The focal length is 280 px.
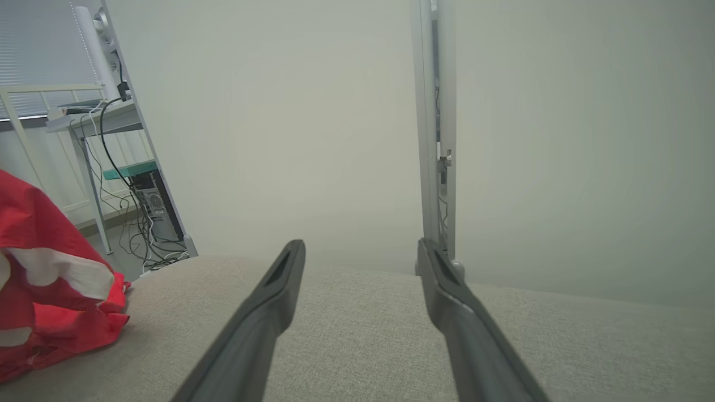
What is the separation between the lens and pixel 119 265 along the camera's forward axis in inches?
58.91

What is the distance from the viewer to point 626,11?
1.329 ft

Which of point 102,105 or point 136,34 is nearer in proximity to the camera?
point 136,34

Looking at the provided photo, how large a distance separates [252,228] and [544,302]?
834 mm

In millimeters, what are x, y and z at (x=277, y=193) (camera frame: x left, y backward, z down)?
(236, -828, -23)

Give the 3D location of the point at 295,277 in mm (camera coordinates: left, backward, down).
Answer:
(21, -91, 25)

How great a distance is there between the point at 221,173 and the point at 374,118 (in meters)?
0.557

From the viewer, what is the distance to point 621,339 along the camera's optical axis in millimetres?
245

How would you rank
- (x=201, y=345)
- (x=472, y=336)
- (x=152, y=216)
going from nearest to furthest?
(x=472, y=336)
(x=201, y=345)
(x=152, y=216)

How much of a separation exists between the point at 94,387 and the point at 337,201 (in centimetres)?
56.1

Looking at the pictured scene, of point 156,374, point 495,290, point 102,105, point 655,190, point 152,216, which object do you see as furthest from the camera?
point 152,216

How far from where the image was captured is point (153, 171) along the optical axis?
1.513 metres

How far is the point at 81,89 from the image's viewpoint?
81.16 inches

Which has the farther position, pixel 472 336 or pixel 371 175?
pixel 371 175

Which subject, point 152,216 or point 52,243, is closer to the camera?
point 52,243

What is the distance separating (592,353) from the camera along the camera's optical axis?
234 mm

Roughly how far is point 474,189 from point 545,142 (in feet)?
0.487

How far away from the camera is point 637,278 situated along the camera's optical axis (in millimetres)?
493

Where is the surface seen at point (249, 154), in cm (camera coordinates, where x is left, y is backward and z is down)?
(31.5, -82.6, -13.6)

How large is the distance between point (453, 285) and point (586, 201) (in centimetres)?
57.0

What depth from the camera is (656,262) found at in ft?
1.546

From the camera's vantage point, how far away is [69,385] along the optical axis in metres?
0.268

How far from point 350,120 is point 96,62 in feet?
3.952
